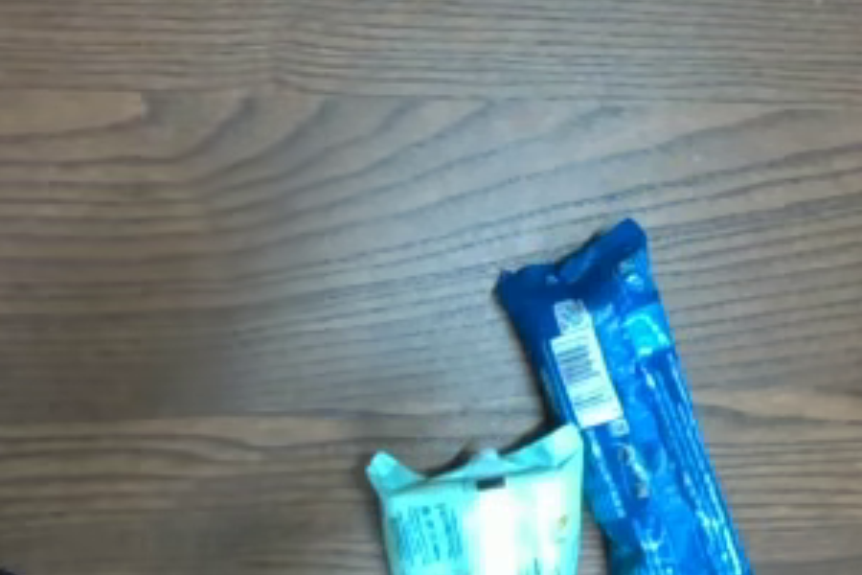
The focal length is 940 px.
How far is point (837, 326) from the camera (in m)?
0.40
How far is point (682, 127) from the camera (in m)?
0.39
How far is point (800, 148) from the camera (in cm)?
40.2
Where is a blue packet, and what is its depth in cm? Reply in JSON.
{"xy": [581, 306], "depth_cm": 35.4}
